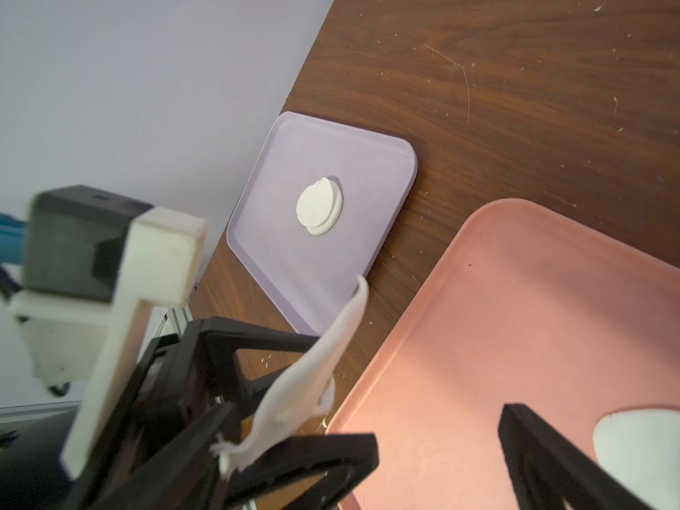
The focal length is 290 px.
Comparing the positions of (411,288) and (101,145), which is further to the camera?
(101,145)

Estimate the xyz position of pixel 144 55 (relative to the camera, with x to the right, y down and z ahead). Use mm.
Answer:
(-273, -260, 420)

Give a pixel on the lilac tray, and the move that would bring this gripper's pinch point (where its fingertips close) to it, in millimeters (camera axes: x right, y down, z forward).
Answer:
(287, 273), offset (-72, -29, 279)

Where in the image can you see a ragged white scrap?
(310, 375)

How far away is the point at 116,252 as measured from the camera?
0.318ft

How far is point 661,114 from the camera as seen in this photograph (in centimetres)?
17.2

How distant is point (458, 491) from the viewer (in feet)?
0.620

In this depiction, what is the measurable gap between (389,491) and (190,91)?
55.3 cm

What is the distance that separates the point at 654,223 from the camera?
16.1cm

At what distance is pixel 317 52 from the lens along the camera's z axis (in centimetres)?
47.6

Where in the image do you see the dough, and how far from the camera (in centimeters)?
[664,438], 13.6 centimeters

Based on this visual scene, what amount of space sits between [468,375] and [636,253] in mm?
124

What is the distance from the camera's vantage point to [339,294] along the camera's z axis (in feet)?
0.999

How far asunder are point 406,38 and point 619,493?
0.413 meters

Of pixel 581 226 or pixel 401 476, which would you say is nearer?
pixel 581 226

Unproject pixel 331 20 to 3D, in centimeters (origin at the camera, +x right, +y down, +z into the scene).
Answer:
(-1.3, -35.9, 47.5)

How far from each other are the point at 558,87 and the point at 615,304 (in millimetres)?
161

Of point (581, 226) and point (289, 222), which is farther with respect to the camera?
point (289, 222)

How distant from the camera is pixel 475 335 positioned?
208 mm

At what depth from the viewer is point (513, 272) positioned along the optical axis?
20.3cm
